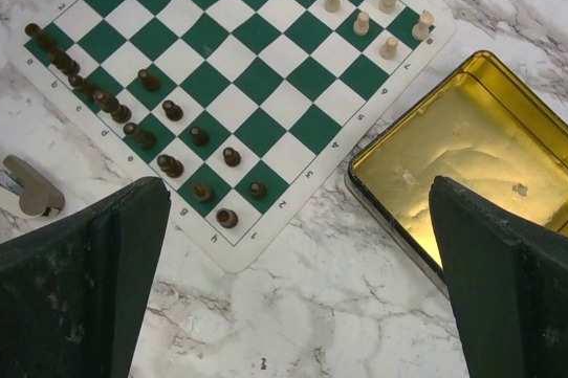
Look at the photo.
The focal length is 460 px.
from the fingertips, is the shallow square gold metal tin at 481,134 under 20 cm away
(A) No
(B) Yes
A
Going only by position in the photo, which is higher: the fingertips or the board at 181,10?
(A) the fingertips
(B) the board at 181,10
B
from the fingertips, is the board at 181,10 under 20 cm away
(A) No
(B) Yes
A
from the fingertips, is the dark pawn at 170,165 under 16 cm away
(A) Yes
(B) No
B
